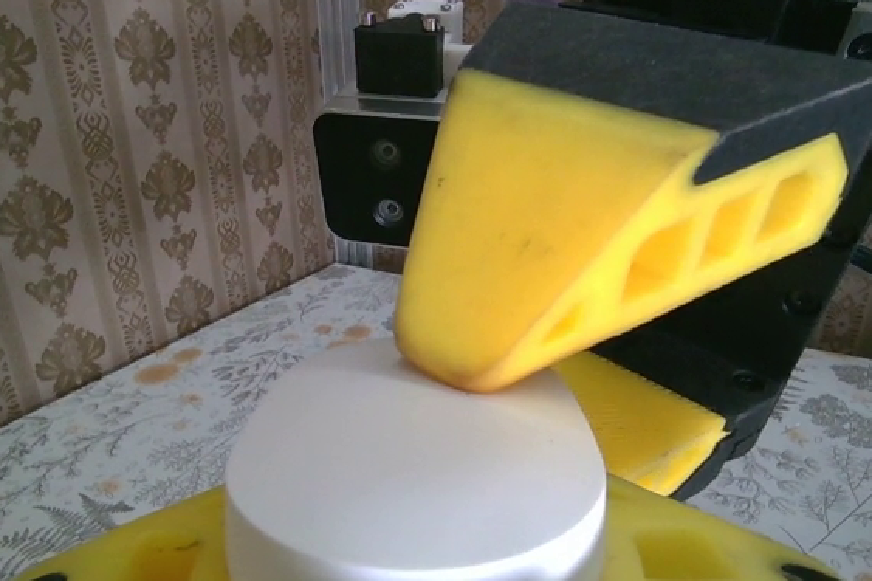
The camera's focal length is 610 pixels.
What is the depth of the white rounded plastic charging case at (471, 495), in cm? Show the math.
Actual span ≈ 3.6 cm
Opposite edges: (228, 495), (604, 495)
Apparent span = 604 - 228 = 376 px
Distance = focal length × actual span / apparent span = 610 × 3.6 / 376 = 5.8 cm
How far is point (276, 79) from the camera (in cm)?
74.1
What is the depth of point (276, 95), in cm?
74.5
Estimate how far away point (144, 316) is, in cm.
62.7
